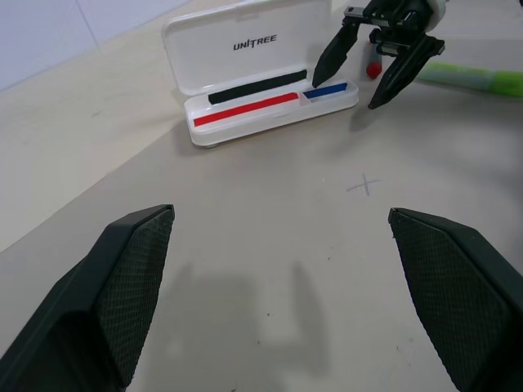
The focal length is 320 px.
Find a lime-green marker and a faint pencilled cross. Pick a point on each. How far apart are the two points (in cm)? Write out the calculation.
Lime-green marker: at (498, 82), depth ≈ 31.9 cm
Faint pencilled cross: at (365, 183), depth ≈ 25.8 cm
Offset in the image plane ≈ 18.7 cm
Depth offset = 31.9 − 25.8 = 6.1 cm
Distance = √(offset in the image plane² + depth offset²) = √(18.7² + 6.1²) = 19.7 cm
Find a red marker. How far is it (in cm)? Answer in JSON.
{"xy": [371, 64], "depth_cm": 37.4}
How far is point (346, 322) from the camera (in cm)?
18.5
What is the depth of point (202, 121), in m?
0.338
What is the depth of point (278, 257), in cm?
22.2
